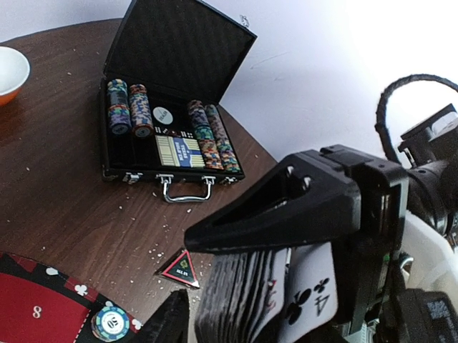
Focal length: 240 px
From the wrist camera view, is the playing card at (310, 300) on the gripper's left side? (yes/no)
No.

